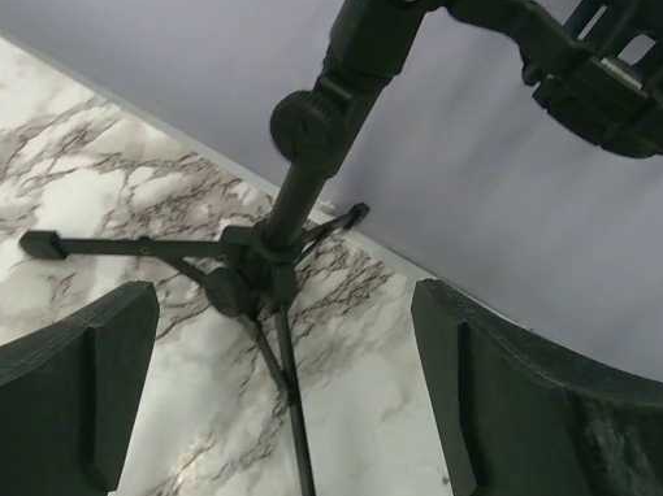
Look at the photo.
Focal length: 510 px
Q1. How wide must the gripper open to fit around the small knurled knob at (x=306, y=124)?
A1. 2.0 centimetres.

